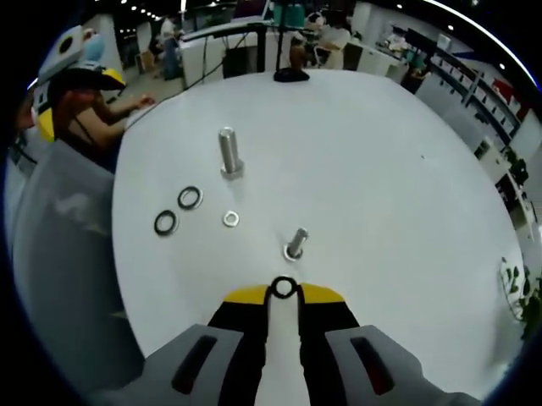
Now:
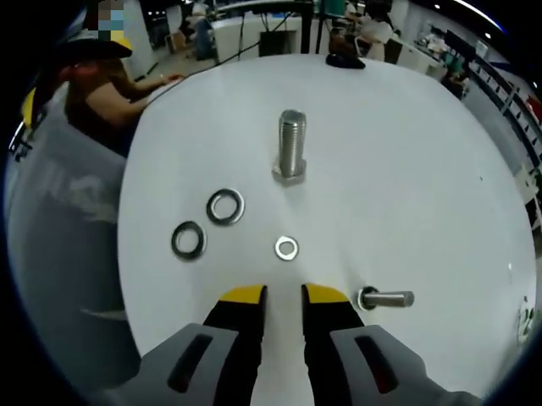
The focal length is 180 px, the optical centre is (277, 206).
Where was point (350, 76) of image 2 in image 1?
[295, 88]
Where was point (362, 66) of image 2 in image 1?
[307, 78]
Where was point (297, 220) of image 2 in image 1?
[238, 201]
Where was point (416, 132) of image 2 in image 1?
[348, 127]
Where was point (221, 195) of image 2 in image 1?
[187, 191]
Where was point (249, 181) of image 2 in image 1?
[206, 179]
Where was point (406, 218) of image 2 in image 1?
[327, 193]
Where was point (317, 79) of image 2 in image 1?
[263, 96]
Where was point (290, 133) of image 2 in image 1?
[226, 143]
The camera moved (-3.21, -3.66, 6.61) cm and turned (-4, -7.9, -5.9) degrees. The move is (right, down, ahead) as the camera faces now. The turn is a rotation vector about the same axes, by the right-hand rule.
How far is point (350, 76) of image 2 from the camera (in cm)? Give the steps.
In image 1: (295, 88)
Lens distortion: too large to triangulate
Depth ≈ 28.6 cm
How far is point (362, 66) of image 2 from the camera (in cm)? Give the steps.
In image 1: (307, 78)
Lens distortion: too large to triangulate
Depth ≈ 31.2 cm
